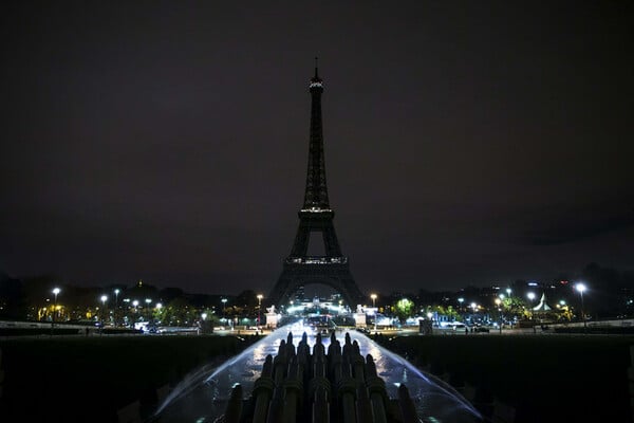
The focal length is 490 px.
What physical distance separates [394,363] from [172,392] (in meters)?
13.0

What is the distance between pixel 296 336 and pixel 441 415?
3524cm

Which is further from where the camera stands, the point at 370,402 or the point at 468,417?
the point at 468,417

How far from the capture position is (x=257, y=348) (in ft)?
117

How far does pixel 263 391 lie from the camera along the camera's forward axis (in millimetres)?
9742

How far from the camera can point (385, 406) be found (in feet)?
32.3

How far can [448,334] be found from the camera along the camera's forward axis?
51.2 meters

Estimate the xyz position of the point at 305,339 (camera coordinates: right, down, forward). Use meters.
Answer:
(-0.38, 4.39, 16.78)

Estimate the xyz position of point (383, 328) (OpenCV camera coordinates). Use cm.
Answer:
(973, 1721, 7238)

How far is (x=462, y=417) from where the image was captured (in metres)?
13.2

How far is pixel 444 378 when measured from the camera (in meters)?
19.0

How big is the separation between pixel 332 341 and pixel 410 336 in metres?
31.0

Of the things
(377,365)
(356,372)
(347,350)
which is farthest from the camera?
(377,365)

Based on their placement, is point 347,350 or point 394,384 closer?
point 347,350

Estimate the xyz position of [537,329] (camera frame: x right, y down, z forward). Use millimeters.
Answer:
(29079, 15551, 64812)

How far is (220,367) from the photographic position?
24.2 metres

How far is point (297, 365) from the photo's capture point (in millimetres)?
12289

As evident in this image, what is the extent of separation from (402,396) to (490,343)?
30317 mm

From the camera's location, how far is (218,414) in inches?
530

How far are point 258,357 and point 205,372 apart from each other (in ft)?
21.7

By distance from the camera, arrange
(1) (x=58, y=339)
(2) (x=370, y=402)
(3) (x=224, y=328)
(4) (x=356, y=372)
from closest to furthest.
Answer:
(2) (x=370, y=402), (4) (x=356, y=372), (1) (x=58, y=339), (3) (x=224, y=328)

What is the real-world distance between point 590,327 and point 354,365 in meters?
52.2

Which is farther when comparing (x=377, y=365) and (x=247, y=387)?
(x=377, y=365)
